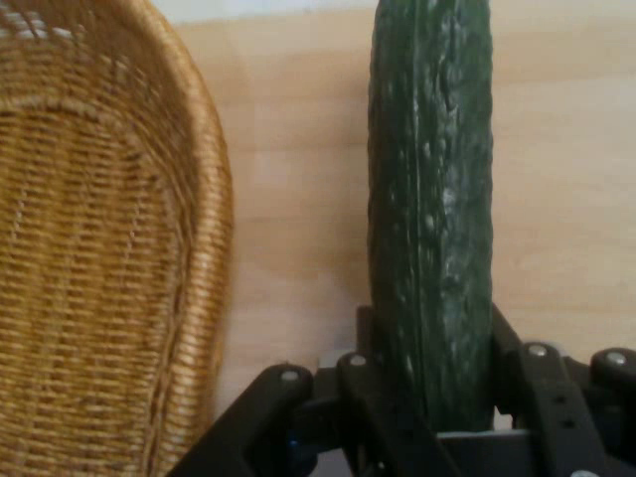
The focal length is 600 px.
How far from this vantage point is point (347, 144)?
253 mm

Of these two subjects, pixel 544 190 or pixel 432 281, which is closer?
pixel 432 281

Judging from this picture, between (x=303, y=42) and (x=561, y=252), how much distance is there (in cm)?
14.1

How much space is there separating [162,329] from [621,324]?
0.570 ft

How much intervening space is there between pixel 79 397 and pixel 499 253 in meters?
0.17

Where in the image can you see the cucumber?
(431, 219)

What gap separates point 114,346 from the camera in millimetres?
246

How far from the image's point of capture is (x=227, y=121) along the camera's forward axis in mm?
267

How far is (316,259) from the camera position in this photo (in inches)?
9.62

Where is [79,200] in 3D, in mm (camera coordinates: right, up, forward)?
(-105, 16, 266)

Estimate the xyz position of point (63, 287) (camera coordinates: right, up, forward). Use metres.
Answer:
(-0.108, -0.021, 0.256)

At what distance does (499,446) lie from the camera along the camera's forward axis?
11.0 cm

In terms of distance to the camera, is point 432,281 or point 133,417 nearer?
point 432,281

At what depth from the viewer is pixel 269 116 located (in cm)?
26.3

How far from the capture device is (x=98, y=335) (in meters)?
0.25

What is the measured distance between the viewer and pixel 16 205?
269 millimetres

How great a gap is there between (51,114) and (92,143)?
0.085 ft

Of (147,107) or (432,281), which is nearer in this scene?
(432,281)
